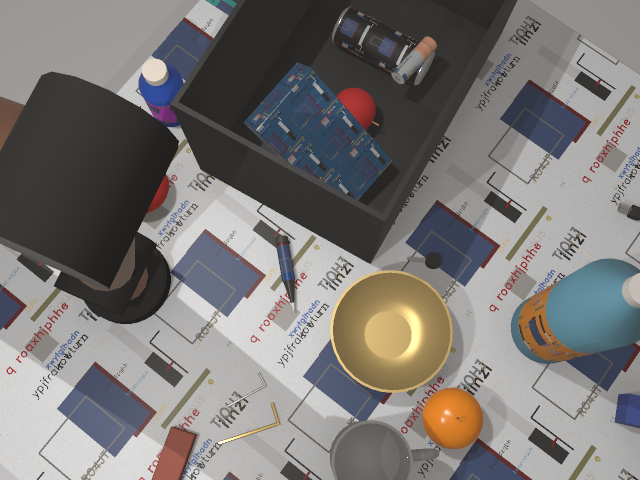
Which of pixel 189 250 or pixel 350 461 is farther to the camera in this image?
pixel 189 250

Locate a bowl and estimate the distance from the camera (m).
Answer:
(391, 331), 0.983 m

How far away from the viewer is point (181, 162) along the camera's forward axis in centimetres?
103.8

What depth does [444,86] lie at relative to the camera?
1.061 meters

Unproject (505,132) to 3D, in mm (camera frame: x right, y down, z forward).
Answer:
(252, -146, 1049)

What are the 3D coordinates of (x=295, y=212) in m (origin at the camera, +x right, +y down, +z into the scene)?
(-0.031, -0.034, 0.967)

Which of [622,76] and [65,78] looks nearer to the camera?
[65,78]

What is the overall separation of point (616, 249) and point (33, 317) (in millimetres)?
761

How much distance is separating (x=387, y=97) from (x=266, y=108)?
0.223 metres

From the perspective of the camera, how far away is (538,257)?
3.314ft

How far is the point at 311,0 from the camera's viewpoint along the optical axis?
1084 mm

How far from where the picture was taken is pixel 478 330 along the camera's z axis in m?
0.988

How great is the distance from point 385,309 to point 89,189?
25.08 inches

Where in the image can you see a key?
[428,260]

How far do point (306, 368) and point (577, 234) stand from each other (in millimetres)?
396

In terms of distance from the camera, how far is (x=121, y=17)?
191.8 centimetres

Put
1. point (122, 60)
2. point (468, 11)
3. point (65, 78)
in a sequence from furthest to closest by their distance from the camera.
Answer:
point (122, 60) > point (468, 11) > point (65, 78)

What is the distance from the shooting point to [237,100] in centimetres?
100.7

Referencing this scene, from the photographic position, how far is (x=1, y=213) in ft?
1.268
